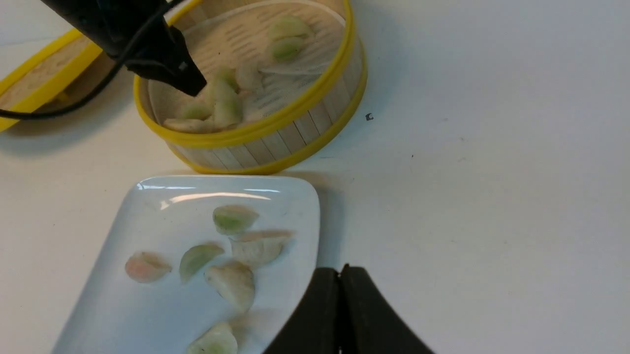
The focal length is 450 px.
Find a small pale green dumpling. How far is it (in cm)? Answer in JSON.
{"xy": [289, 26], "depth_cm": 51.6}
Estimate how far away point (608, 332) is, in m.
0.311
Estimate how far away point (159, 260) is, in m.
0.448
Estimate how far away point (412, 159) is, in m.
0.428
